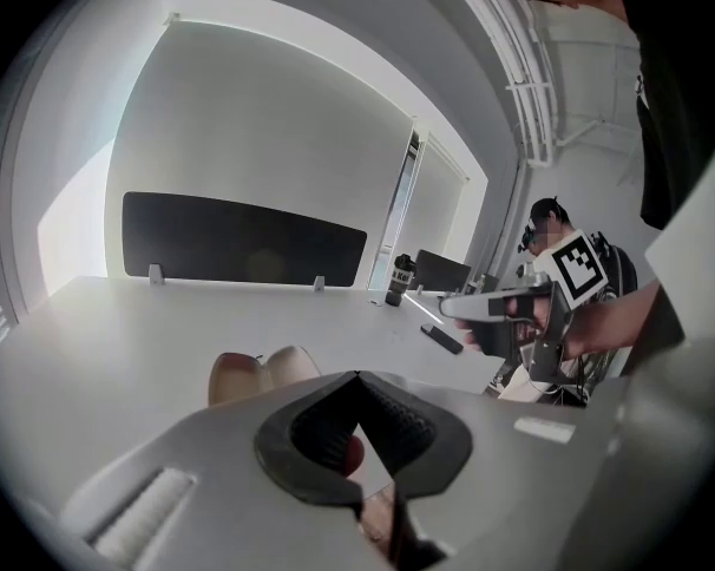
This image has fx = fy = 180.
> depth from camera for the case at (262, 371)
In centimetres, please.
Seen from the camera, the case at (262, 371) lies at a depth of 25.5 centimeters.
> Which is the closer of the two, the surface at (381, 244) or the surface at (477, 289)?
The surface at (381, 244) and the surface at (477, 289) differ in depth, and the closer of them is the surface at (381, 244).
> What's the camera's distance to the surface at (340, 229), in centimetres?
The distance between the lens and the surface at (340, 229) is 61.3 centimeters.
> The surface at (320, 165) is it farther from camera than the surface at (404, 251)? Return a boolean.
False
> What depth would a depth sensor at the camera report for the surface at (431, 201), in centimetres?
Along the camera's viewing axis, the surface at (431, 201) is 117.8 centimeters out.
